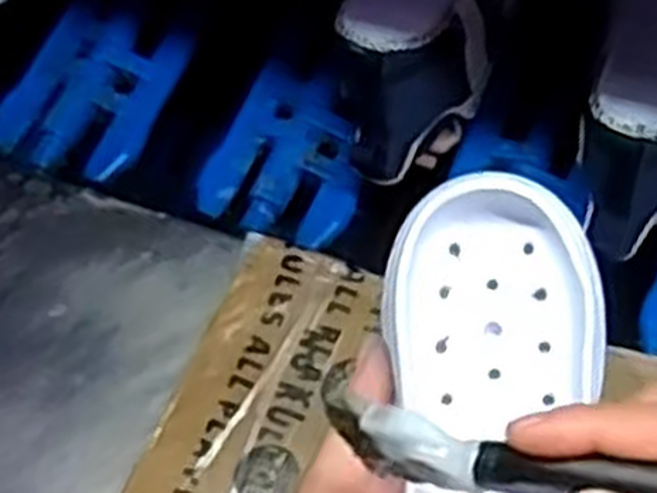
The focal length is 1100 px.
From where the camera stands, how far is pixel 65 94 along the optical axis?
0.735 metres

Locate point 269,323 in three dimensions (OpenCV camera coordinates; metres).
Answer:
(-0.031, 0.042, 0.606)

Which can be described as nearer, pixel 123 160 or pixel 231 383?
pixel 231 383

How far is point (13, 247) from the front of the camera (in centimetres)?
66.1

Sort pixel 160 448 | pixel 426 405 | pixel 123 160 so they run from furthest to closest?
1. pixel 123 160
2. pixel 160 448
3. pixel 426 405

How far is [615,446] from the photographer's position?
29.1 cm

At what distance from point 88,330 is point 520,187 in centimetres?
30.2

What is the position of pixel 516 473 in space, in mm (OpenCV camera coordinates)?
(53, 65, 308)

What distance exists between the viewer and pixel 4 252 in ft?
2.163

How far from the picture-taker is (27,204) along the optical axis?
0.673 m

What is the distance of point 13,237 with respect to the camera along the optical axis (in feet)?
2.178

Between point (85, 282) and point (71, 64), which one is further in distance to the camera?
point (71, 64)

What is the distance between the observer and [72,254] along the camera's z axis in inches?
25.63

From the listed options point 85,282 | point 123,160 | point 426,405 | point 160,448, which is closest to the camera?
point 426,405

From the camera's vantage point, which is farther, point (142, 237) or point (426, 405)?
point (142, 237)

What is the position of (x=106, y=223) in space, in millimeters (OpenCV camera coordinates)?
(-123, -11, 657)

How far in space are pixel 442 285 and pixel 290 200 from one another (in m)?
0.275

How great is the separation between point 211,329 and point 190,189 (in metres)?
0.122

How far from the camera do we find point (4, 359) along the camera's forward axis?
2.058 ft

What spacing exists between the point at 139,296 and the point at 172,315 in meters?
0.025

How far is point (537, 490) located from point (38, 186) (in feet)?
1.461

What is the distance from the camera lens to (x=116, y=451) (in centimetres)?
58.2

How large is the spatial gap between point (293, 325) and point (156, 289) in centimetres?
8.1
